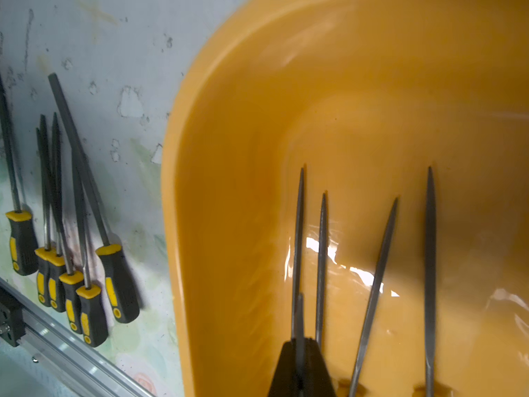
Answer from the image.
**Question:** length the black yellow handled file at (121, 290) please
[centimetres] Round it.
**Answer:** About 6 centimetres

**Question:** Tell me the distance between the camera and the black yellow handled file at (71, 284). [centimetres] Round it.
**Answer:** About 21 centimetres

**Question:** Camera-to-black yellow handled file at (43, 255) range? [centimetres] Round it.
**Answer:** About 21 centimetres

